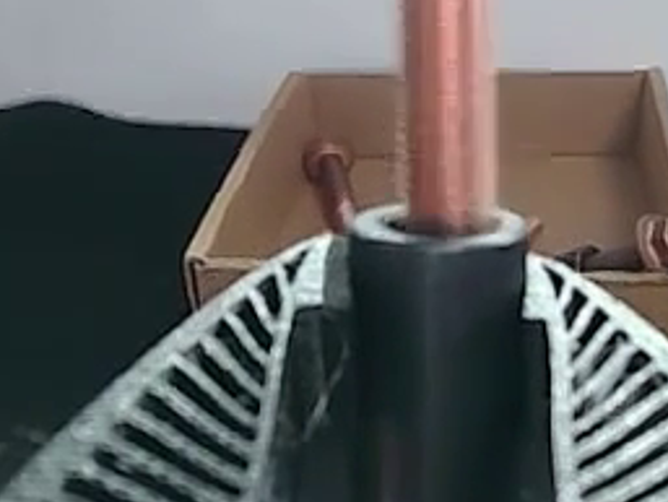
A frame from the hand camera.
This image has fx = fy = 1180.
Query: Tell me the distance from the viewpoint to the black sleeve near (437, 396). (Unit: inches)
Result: I'd say 4.9 inches.
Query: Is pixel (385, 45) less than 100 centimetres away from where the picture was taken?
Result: yep
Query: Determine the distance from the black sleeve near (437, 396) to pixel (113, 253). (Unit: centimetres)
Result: I'd say 36.7 centimetres.
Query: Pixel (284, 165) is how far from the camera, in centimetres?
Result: 46.5 centimetres, roughly.
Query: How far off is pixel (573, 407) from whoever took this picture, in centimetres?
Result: Roughly 10.7 centimetres from the viewpoint.
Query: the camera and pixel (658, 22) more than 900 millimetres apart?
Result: nope
